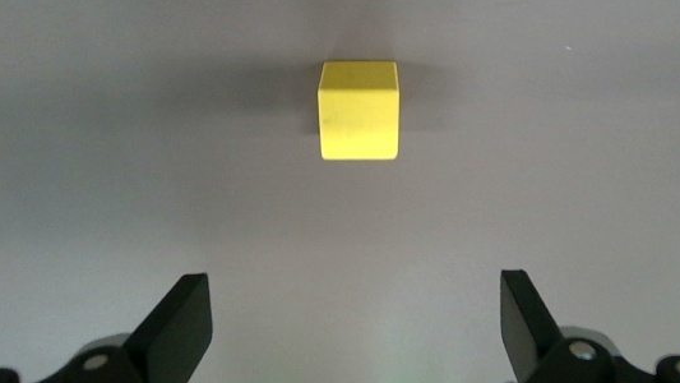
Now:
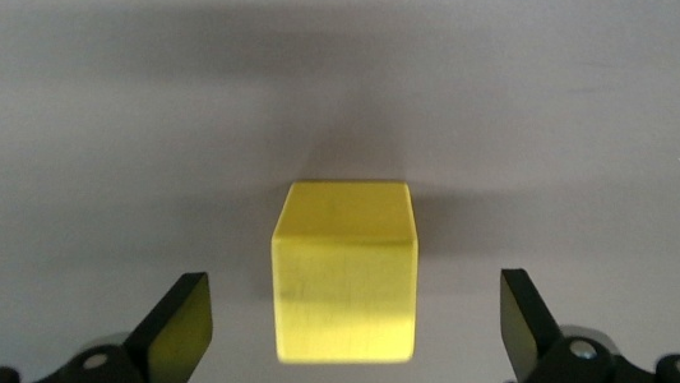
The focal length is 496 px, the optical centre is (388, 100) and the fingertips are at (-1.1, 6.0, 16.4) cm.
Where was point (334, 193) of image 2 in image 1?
[351, 67]
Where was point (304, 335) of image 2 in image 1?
[336, 143]
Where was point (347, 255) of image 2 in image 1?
[360, 100]
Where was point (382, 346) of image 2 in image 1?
[380, 150]
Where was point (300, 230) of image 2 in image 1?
[333, 86]
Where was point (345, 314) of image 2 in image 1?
[359, 132]
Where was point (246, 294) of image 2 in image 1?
[296, 130]
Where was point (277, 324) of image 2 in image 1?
[321, 138]
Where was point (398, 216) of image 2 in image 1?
[389, 79]
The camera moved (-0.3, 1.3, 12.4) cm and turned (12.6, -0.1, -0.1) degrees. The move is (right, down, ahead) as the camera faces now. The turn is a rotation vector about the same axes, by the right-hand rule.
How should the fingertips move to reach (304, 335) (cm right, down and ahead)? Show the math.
Match in image 1: (336, 143)
Lens distortion: small
With the camera's turn undone = (336, 143) rotated by (-12.6, 0.1, 0.1) degrees = (334, 257)
Shift in y = 257 − 335 = -78 px
Pixels from centre = 257 − 100 = 157 px
Depth = (focal length × move down − pixels from centre × move ahead) ÷ shift = (496 × 1.3 − 157 × 12.4) ÷ (-78) = (644.8 − 1946.8) ÷ (-78) = -1302 ÷ (-78) = 16.7 cm
Right of the camera = (x − centre x) × depth ÷ focal length = (304 − 388) × 16.7 ÷ 496 = -2.8 cm
Down from the camera = (y − centre y) × depth ÷ focal length = (335 − 100) × 16.7 ÷ 496 = 7.9 cm
From the fingertips = (right, down, depth) − fingertips = (-2.8, 7.9, 16.7) − (-1.1, 6.0, 16.4) = (-1.7, 1.9, 0.3) cm
If I closed now, would that point be between the fingertips? no
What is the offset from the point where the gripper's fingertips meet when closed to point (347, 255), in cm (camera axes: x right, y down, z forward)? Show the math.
Match in image 1: (360, 100)
Lens distortion: small
With the camera's turn undone = (360, 100) rotated by (-12.6, 0.1, 0.1) degrees = (360, 211)
Shift in y = 211 − 255 = -44 px
Pixels from centre = 211 − 100 = 111 px
Depth = (focal length × move down − pixels from centre × move ahead) ÷ shift = (496 × 1.3 − 111 × 12.4) ÷ (-44) = (644.8 − 1376.4) ÷ (-44) = -731.6 ÷ (-44) = 16.6 cm
Right of the camera = (x − centre x) × depth ÷ focal length = (347 − 388) × 16.6 ÷ 496 = -1.4 cm
Down from the camera = (y − centre y) × depth ÷ focal length = (255 − 100) × 16.6 ÷ 496 = 5.2 cm
From the fingertips = (right, down, depth) − fingertips = (-1.4, 5.2, 16.6) − (-1.1, 6.0, 16.4) = (-0.3, -0.8, 0.2) cm
If I closed now, would that point be between the fingertips? yes
